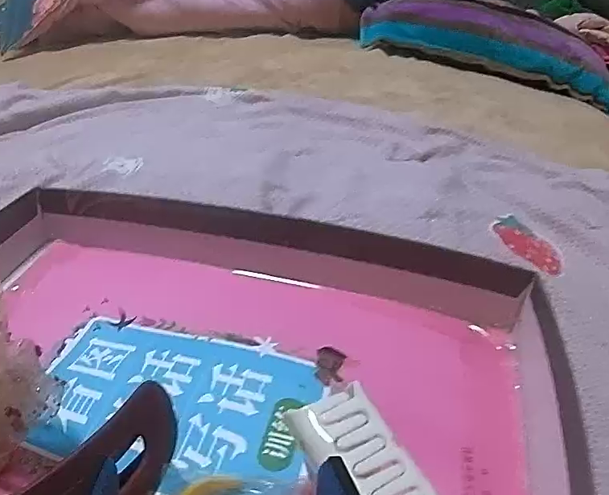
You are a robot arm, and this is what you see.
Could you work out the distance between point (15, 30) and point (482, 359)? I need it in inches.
about 51.9 in

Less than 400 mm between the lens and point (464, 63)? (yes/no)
no

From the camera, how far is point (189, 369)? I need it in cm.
about 20.5 cm

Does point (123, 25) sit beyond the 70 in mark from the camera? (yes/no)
no

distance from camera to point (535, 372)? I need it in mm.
about 211 mm

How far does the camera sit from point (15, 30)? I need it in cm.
about 104.9 cm

